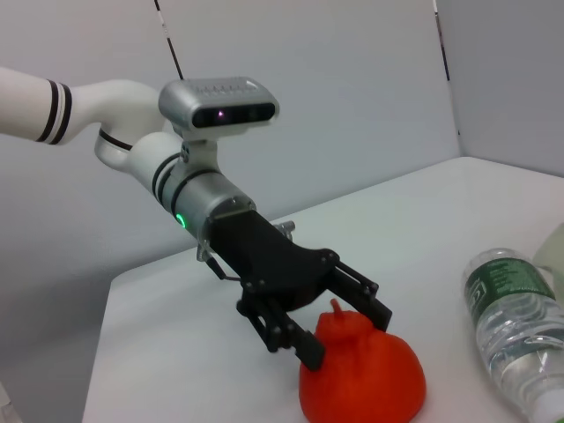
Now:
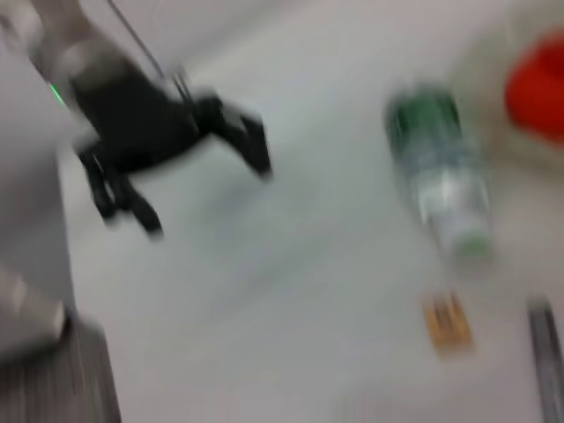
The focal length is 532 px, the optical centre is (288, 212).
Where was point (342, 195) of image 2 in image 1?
hidden
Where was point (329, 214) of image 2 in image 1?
hidden
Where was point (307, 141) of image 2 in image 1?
hidden
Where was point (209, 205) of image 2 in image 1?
[252, 331]
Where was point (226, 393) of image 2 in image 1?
out of view
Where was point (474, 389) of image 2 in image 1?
out of view
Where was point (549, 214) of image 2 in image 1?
out of view
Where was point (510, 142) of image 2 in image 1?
out of view
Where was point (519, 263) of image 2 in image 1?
out of view
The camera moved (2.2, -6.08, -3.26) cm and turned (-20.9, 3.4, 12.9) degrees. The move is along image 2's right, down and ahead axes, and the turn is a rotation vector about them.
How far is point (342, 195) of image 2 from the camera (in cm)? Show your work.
In image 1: hidden, so can't triangulate
Estimated depth ≈ 48.4 cm
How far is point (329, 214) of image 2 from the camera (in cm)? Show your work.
In image 1: hidden, so can't triangulate
Estimated depth ≈ 47.1 cm
